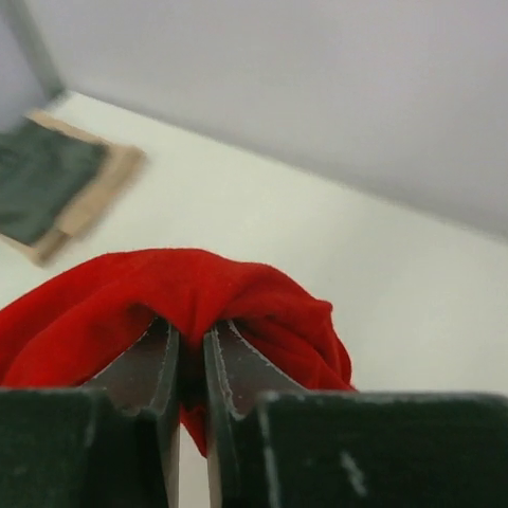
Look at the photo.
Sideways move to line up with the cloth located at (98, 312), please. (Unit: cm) 2.7 left
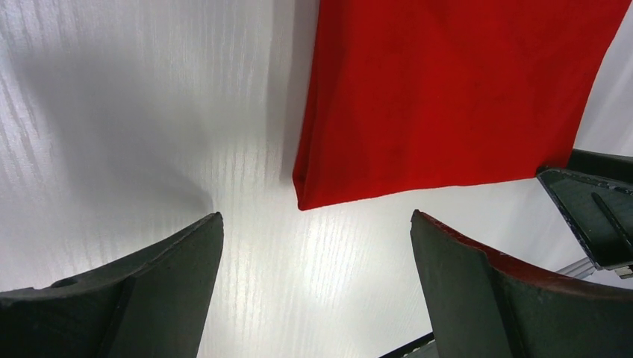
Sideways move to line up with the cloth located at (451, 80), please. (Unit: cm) 7.1 right
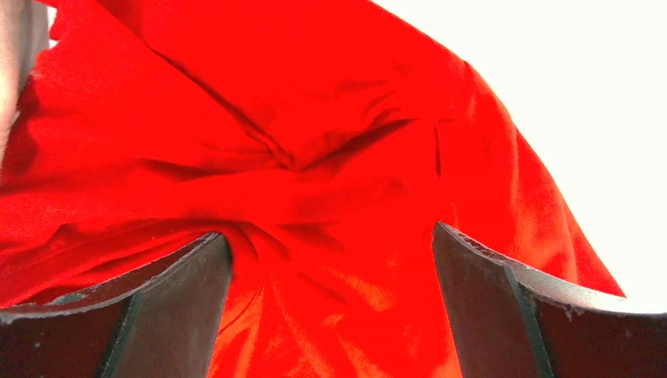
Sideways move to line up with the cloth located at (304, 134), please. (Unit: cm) 1.3 left
